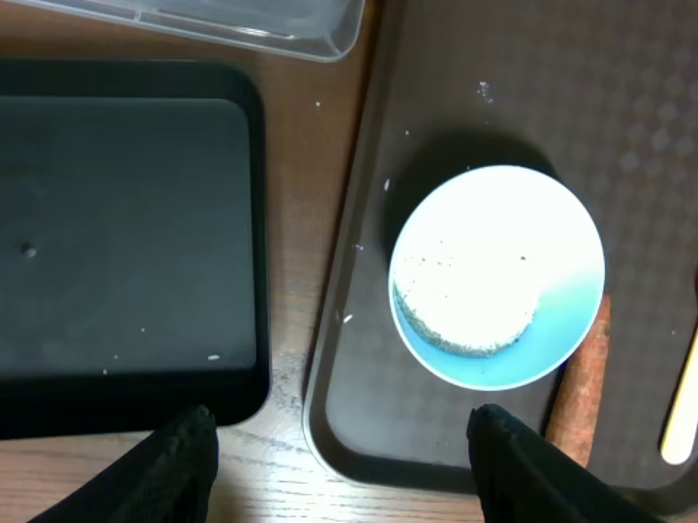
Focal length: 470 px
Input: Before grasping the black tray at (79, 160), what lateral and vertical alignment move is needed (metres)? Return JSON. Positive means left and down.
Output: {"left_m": 0.14, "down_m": -0.01}
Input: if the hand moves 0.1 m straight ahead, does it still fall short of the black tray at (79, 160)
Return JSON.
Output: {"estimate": true}
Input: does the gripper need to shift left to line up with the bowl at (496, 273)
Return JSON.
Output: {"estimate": false}
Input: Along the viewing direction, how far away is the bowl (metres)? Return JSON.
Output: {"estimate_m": 0.29}
